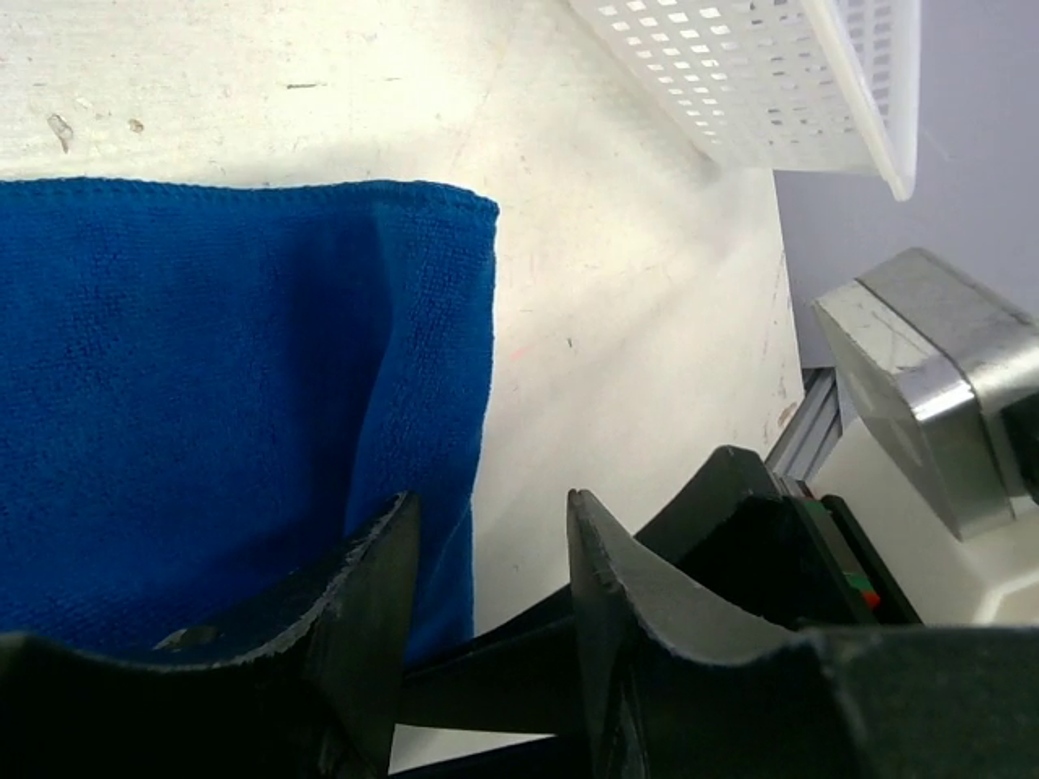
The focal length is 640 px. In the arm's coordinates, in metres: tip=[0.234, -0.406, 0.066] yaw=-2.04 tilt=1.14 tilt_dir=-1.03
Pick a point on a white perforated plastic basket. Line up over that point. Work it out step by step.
White perforated plastic basket: at (788, 85)
Going straight down, the gripper lands at: (438, 492)
Error right in the image ≈ 0.158 m
Error up in the image ≈ 0.160 m
Image right, in the arm's axes = (cos(yaw), sin(yaw)) = (cos(-2.04), sin(-2.04)) = (-0.452, -0.892)
Image up, in the arm's axes = (-sin(yaw), cos(yaw)) = (0.892, -0.452)
Move = error right × image right + error up × image up = 0.158 × (-0.452, -0.892) + 0.160 × (0.892, -0.452) = (0.071, -0.213) m
Goal = tip + move = (0.234, -0.406) + (0.071, -0.213) = (0.305, -0.619) m
Length of the move = √(0.071² + (-0.213)²) = 0.225 m
Lined up before the move (within 0.02 m)? 0.225 ≥ 0.02, so no
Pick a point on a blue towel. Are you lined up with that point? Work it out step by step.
Blue towel: at (239, 365)
Going straight down, the gripper lands at: (438, 492)
Error right in the image ≈ -0.037 m
Error up in the image ≈ 0.032 m
Image right, in the arm's axes = (cos(yaw), sin(yaw)) = (cos(-2.04), sin(-2.04)) = (-0.452, -0.892)
Image up, in the arm's axes = (-sin(yaw), cos(yaw)) = (0.892, -0.452)
Move = error right × image right + error up × image up = -0.037 × (-0.452, -0.892) + 0.032 × (0.892, -0.452) = (0.045, 0.019) m
Goal = tip + move = (0.234, -0.406) + (0.045, 0.019) = (0.279, -0.387) m
Length of the move = √(0.045² + 0.019²) = 0.049 m
Lined up (within 0.02 m)? 0.049 ≥ 0.02, so no
